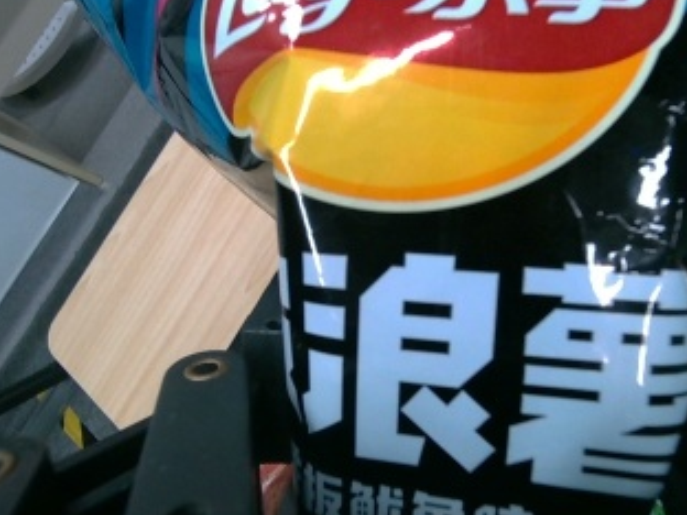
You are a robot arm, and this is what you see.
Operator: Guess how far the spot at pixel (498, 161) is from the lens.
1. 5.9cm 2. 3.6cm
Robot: 1
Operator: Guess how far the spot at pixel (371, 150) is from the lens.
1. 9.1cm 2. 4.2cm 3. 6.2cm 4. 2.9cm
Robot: 3
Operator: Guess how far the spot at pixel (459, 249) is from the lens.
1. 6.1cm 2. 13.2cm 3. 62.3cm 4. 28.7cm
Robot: 1
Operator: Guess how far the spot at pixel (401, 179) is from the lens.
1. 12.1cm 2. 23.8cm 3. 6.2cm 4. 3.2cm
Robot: 3
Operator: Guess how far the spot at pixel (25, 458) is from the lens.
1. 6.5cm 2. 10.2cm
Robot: 1
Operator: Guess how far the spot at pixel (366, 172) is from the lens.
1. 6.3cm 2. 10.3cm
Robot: 1
